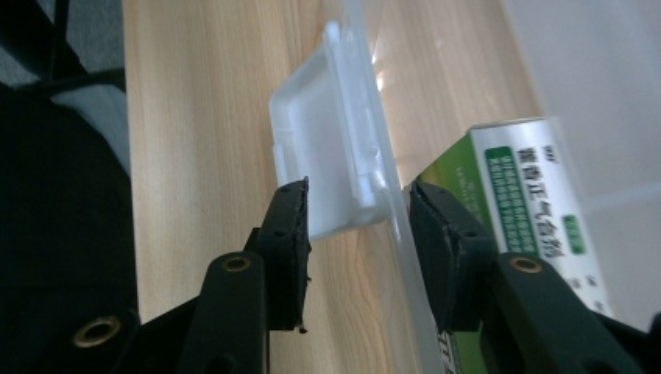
[request] If I'm looking through this camera, how far away is the green-and-white carton located at (532, 211)?
[reply] ~9.8 cm.
[request] Compared to the spot at pixel (504, 303), how much farther from the lens is the spot at pixel (175, 282)?
[reply] ~12.4 cm.
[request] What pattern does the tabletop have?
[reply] The tabletop has a light brown wood grain pattern.
[request] How far into the scene is the spot at pixel (98, 59), counting from the camera?
[reply] ~87.7 cm.
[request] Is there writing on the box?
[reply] Yes, the box has Chinese characters printed on it.
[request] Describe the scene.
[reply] A black gripper reaches over a light wooden surface, with its two jaws on either side of the wall of a clear plastic container. A small white tray is near the wall, and a green and white box with Chinese writing lies on the other side. A dark area and some grey floor are visible at the left.
[request] depth from camera for the spot at pixel (172, 337)
[reply] ~6.3 cm.
